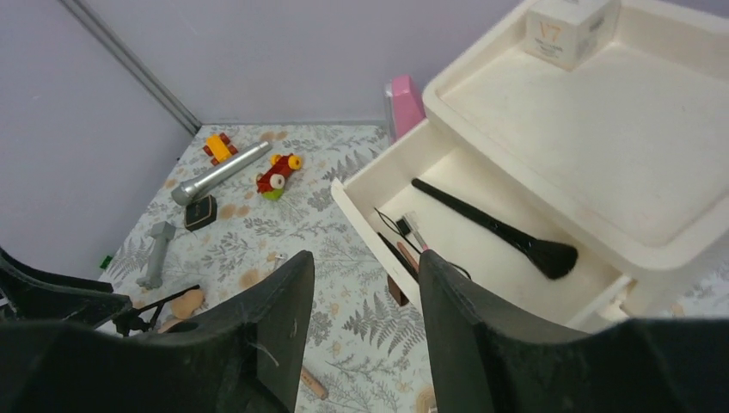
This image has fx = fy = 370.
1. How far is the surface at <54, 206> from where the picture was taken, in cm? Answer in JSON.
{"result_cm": 73.7}
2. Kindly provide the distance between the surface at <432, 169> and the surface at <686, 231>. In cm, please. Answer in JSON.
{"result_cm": 25.3}
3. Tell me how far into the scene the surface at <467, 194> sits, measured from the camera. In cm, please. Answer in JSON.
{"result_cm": 41.0}
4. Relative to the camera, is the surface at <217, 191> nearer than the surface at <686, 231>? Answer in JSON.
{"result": false}
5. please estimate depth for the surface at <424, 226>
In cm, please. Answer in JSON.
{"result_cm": 41.1}
